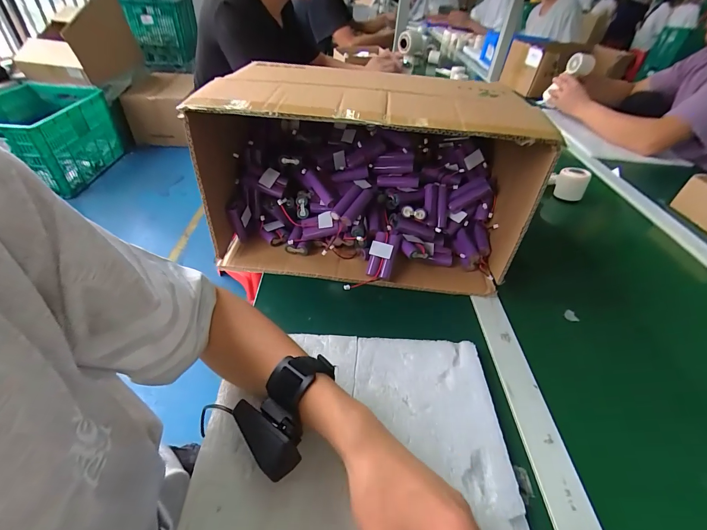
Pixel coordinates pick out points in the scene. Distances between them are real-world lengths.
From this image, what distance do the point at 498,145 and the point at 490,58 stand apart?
1466 millimetres

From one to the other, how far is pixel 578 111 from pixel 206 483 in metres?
1.383

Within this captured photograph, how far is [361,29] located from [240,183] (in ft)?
5.361

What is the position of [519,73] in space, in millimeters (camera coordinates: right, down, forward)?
(639, -738, 1274)

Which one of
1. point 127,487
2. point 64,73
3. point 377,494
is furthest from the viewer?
point 64,73

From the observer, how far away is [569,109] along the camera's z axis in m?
1.120

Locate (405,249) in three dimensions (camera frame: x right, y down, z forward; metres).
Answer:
(0.074, -0.022, 0.472)

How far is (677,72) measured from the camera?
3.492 ft

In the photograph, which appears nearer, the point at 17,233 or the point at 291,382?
the point at 17,233

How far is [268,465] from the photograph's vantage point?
0.264 meters

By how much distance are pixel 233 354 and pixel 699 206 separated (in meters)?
0.940

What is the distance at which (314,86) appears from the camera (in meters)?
0.412

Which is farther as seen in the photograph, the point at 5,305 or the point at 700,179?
the point at 700,179

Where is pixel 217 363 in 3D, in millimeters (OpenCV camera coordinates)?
(-133, 96, 324)

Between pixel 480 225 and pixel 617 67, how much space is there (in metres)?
1.408

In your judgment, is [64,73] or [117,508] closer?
[117,508]

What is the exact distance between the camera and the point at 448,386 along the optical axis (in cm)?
35.4

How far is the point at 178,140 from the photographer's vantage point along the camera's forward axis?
222.7 centimetres

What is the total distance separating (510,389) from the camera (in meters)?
0.368

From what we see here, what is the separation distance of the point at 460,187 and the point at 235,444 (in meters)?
0.452

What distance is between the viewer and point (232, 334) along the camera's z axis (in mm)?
302

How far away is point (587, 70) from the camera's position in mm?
1056

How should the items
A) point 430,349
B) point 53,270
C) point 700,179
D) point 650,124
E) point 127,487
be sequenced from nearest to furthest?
point 53,270 → point 127,487 → point 430,349 → point 700,179 → point 650,124
